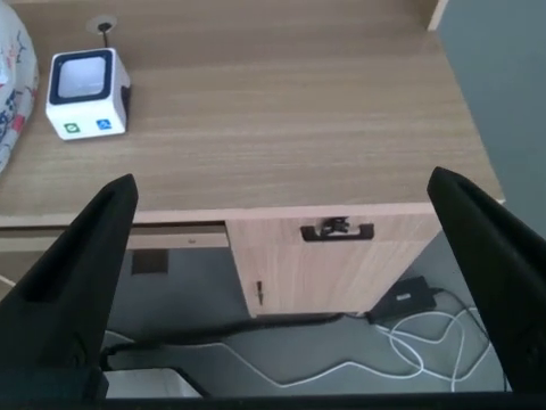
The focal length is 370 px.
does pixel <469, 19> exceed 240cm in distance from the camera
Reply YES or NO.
NO
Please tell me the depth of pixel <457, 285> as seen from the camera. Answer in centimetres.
115.4cm
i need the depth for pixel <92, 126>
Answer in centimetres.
49.5cm
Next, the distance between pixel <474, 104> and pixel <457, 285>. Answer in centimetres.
76.8cm
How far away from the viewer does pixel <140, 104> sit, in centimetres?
54.4cm
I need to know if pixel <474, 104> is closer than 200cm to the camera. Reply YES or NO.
YES
